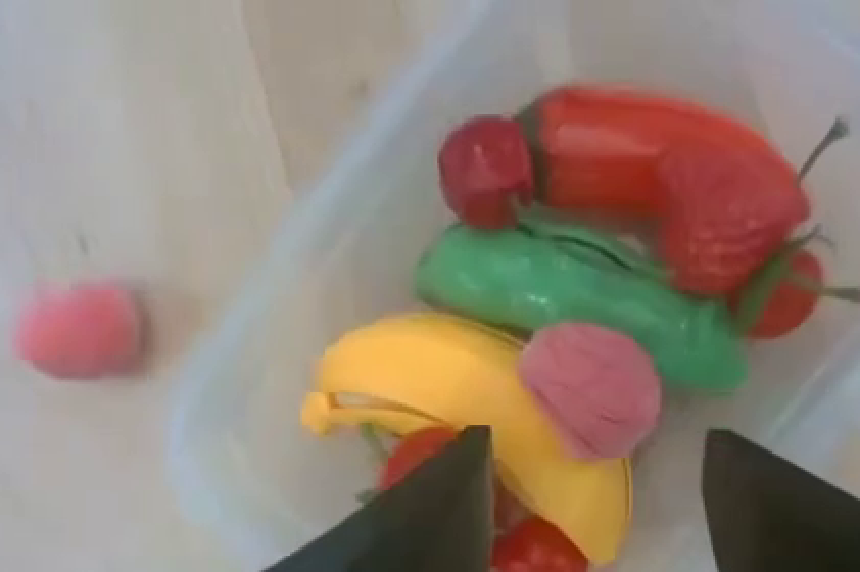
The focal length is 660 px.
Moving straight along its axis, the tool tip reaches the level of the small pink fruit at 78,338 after 8.4 centimetres.
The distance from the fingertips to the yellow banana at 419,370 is 6.9 centimetres.
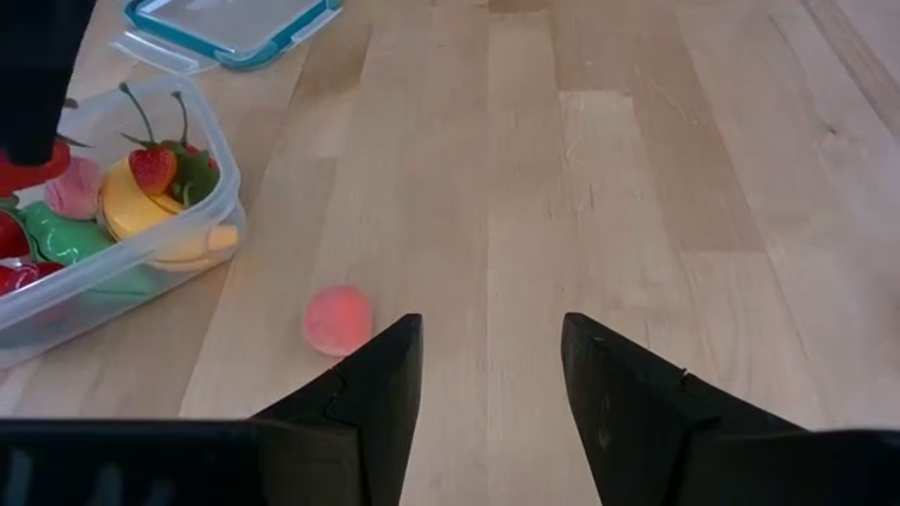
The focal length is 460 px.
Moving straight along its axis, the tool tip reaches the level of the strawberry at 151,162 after 13.9 centimetres.
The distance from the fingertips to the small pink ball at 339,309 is 11.2 centimetres.
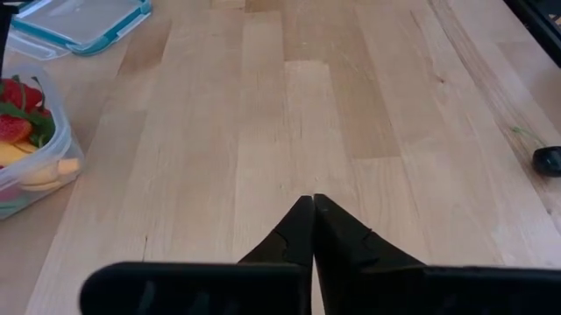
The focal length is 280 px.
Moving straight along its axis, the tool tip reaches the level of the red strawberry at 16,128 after 12.2 centimetres.
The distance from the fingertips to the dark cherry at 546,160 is 22.3 centimetres.
